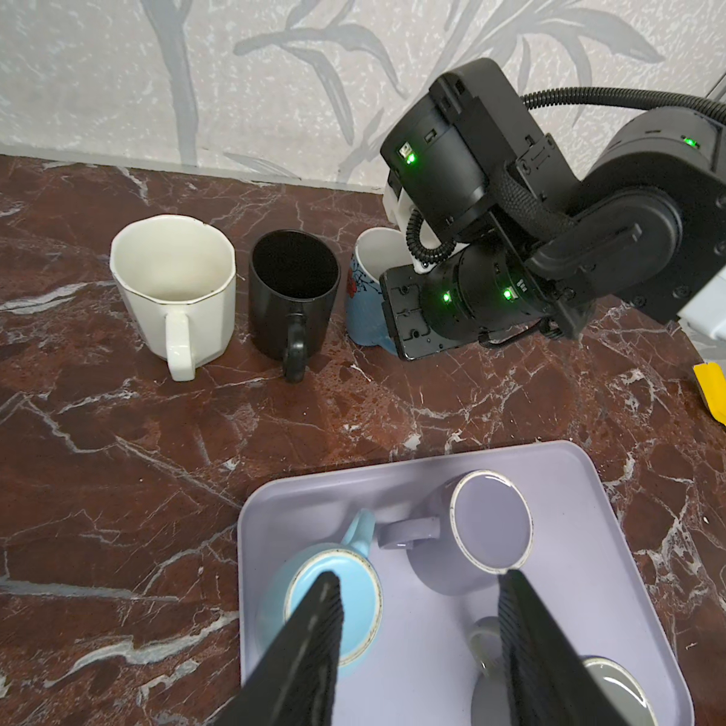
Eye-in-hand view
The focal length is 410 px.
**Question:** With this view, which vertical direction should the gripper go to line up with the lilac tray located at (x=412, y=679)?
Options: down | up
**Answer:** down

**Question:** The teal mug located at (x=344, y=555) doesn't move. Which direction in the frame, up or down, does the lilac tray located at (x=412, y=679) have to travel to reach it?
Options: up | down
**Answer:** up

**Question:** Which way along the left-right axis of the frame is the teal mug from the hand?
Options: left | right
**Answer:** left

